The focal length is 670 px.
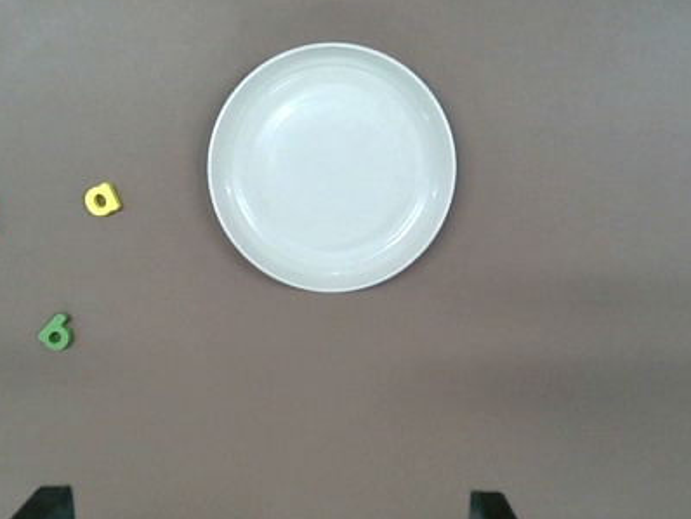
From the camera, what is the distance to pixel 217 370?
59.6 centimetres

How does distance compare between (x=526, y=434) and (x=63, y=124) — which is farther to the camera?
(x=526, y=434)

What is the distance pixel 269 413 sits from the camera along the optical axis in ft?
1.981

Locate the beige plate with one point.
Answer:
(334, 165)

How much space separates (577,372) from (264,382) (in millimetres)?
277

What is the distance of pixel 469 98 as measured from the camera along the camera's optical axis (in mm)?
552

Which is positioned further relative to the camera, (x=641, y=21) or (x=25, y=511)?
(x=641, y=21)

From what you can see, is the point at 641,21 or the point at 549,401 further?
the point at 549,401

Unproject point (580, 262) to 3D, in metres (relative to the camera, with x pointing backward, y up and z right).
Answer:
(-0.579, -0.003, 0.200)

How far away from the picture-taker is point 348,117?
0.549 meters

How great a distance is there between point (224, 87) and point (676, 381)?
1.531 ft

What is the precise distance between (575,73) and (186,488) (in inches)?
19.64

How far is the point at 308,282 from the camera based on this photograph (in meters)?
0.560

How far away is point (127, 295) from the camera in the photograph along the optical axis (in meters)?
0.581

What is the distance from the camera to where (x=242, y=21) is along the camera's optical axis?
1.761 feet

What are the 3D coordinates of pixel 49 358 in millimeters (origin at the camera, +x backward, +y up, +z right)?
(-591, -89, -265)

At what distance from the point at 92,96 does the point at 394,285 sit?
29.8 centimetres

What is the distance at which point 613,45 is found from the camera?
1.791ft
